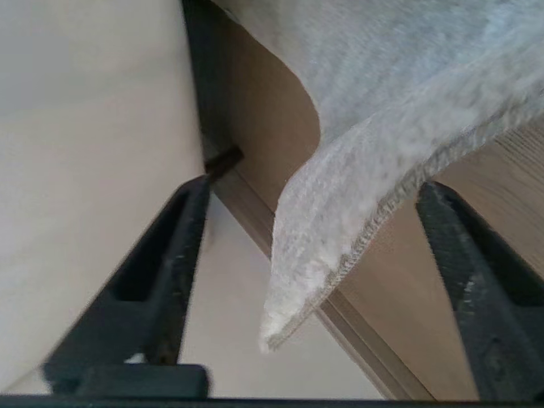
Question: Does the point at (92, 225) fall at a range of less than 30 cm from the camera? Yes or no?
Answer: no

